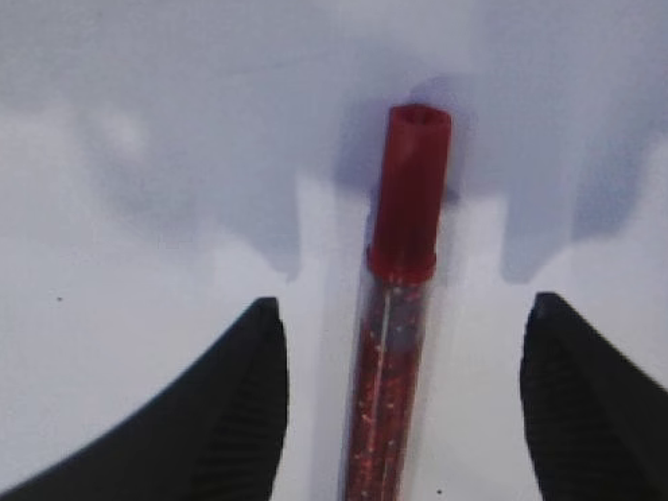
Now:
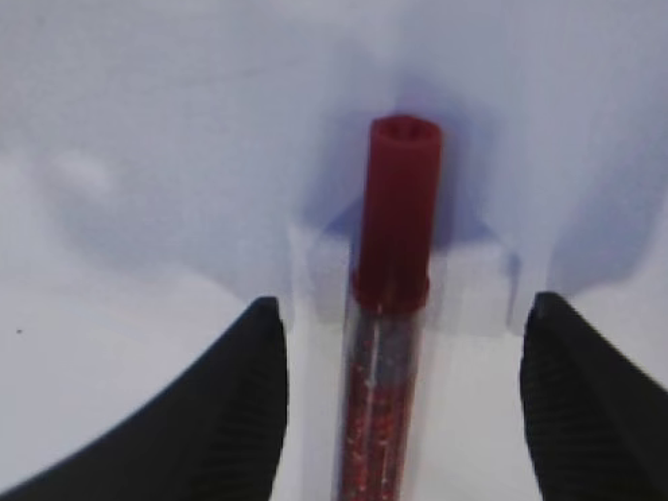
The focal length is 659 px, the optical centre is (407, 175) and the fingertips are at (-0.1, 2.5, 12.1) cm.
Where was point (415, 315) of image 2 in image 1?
[424, 286]
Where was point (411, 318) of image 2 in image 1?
[420, 288]
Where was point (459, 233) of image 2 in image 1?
[468, 193]
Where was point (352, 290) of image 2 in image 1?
[366, 261]
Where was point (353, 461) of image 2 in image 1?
[363, 423]
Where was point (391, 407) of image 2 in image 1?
[399, 371]
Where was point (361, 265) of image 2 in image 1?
[375, 240]
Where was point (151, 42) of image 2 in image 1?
[189, 33]
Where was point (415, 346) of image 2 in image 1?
[423, 312]
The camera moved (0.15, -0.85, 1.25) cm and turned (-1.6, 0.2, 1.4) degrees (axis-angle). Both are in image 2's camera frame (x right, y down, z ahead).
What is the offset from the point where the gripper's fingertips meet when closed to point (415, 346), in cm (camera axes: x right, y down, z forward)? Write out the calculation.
In image 1: (423, 312)
Lens distortion: small
Without the rotation = (423, 312) rotated by (1.6, -0.2, -1.4) degrees = (424, 292)
Shift in y = 292 − 346 = -54 px
Pixels from centre = 292 − 175 = 117 px
Depth = (focal length × move down − pixels from centre × move ahead) / shift = (659 × (-0.85) − 117 × 1.25) / (-54) = (-560.15 − 146.25) / (-54) = -706.4 / (-54) = 13.1 cm
Right of the camera = (x − centre x) × depth / focal length = (415 − 407) × 13.1 / 659 = 0.2 cm
Down from the camera = (y − centre y) × depth / focal length = (346 − 175) × 13.1 / 659 = 3.4 cm
From the fingertips = (right, down, depth) − fingertips = (0.2, 3.4, 13.1) − (-0.1, 2.5, 12.1) = (0.3, 0.9, 1.0) cm
Between the fingers? maybe
